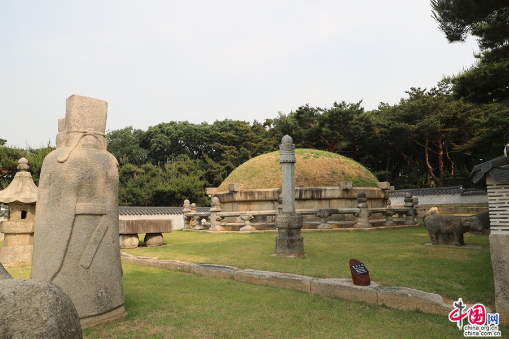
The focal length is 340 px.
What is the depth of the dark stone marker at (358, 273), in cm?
442.2
